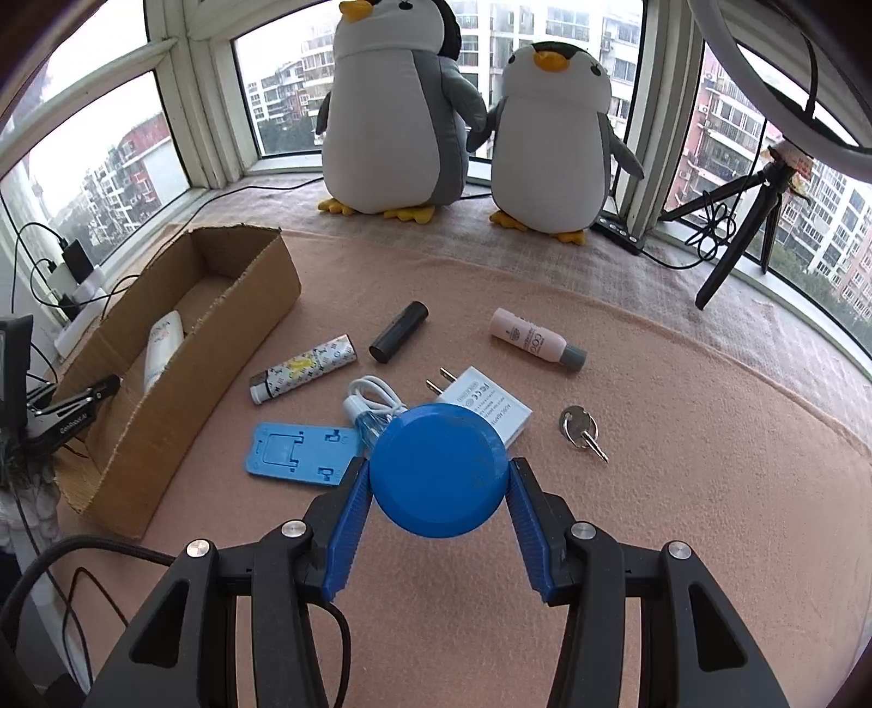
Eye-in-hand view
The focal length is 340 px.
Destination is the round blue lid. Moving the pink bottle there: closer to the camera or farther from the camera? closer
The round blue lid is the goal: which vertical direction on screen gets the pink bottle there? down
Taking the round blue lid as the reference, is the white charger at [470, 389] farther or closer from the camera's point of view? farther
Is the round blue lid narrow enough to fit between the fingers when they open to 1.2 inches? no
